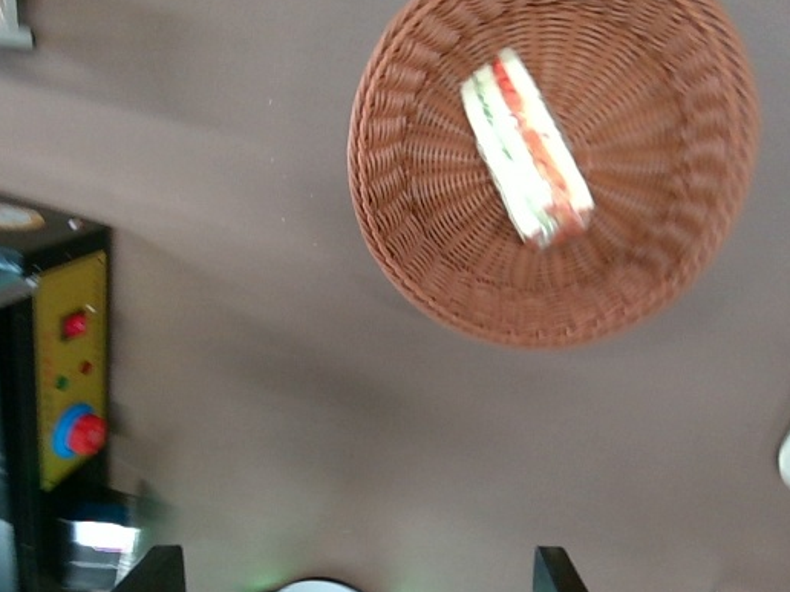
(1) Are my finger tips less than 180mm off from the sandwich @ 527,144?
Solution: no
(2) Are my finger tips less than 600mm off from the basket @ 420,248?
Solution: yes
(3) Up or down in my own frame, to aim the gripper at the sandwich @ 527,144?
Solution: up
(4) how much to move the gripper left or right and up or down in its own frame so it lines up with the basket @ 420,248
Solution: 24mm right and 92mm up
